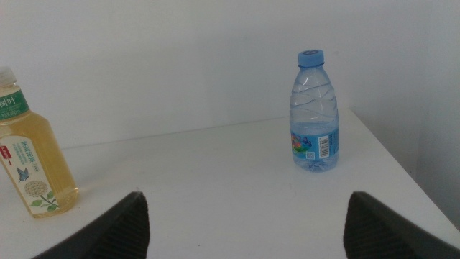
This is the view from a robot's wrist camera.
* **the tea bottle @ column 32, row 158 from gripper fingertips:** 0.402 meters
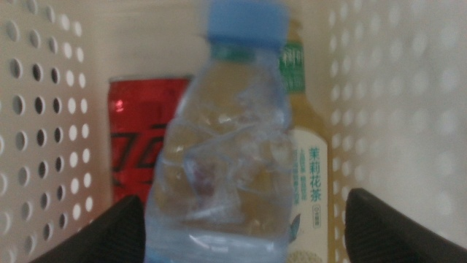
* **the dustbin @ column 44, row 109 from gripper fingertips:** 0.129 meters
